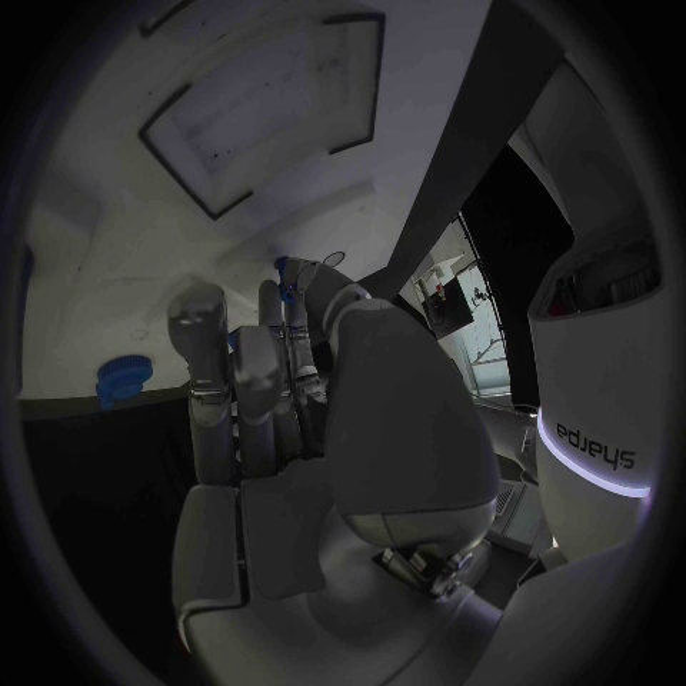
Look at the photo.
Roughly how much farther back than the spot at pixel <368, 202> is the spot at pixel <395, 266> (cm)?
Approx. 18.0 cm.
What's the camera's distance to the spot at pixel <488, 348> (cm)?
Approx. 282.4 cm.
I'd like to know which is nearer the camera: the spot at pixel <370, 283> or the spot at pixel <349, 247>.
The spot at pixel <349, 247>.
